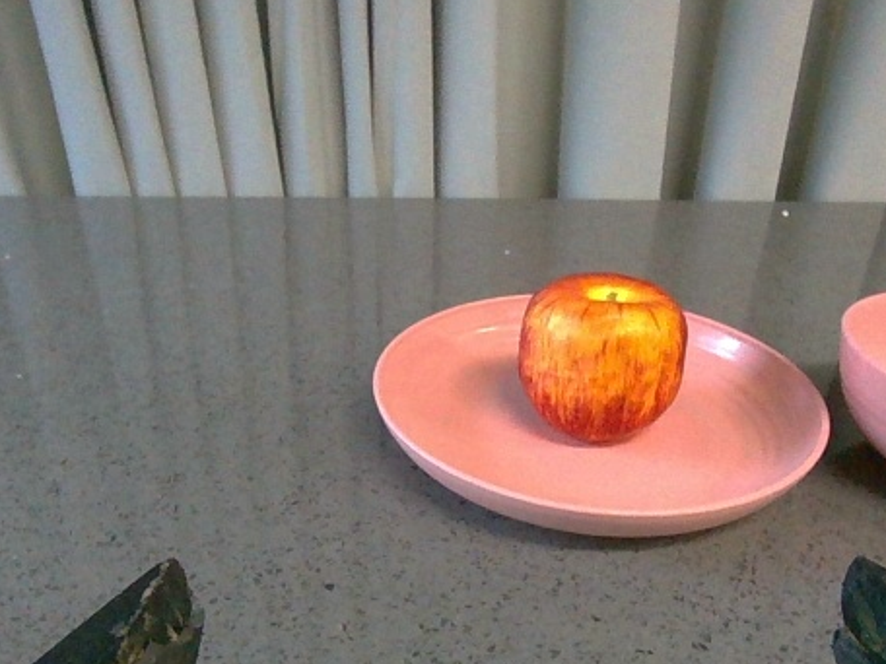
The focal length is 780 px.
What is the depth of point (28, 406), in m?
0.37
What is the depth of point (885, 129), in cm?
66.9
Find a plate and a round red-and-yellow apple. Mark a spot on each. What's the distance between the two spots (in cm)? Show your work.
Plate: pixel (741, 433), depth ≈ 33.1 cm
Round red-and-yellow apple: pixel (603, 336), depth ≈ 29.3 cm
Difference in the image plane ≈ 7.8 cm
Depth difference = 33.1 - 29.3 = 3.8 cm
Total distance = sqrt(difference in the image plane^2 + depth difference^2) = sqrt(7.8^2 + 3.8^2) = 8.7 cm
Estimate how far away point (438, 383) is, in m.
0.36
